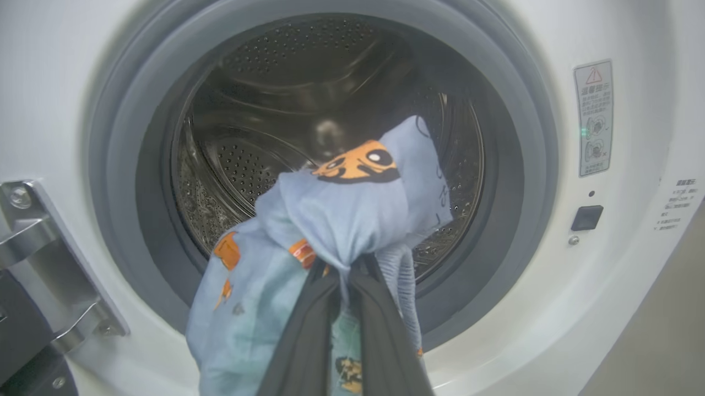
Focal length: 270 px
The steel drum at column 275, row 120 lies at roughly 44 centimetres from the camera.
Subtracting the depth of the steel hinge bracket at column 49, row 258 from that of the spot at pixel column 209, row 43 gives -3 centimetres.
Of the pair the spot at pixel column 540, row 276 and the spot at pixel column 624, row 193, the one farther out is the spot at pixel column 540, row 276.
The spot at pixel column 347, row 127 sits 46 centimetres from the camera.
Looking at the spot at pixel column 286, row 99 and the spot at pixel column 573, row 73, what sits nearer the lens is the spot at pixel column 573, row 73.
